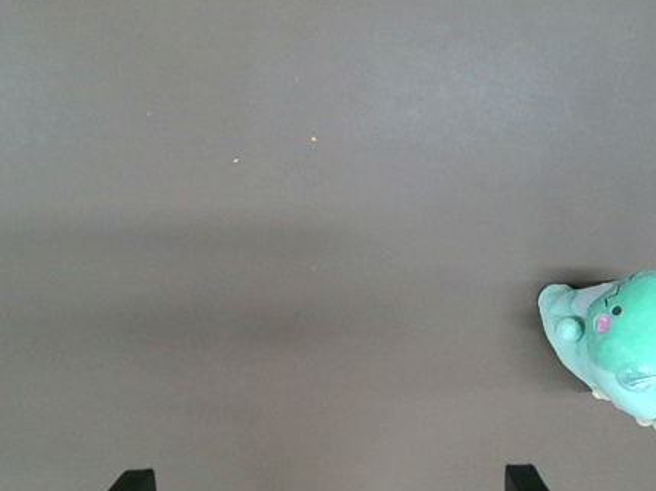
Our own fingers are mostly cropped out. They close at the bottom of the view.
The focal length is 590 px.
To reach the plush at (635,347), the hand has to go right.
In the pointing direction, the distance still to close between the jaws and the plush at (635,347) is 11.9 in.
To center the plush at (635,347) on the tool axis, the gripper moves 8.9 in to the right and 1.7 in down.
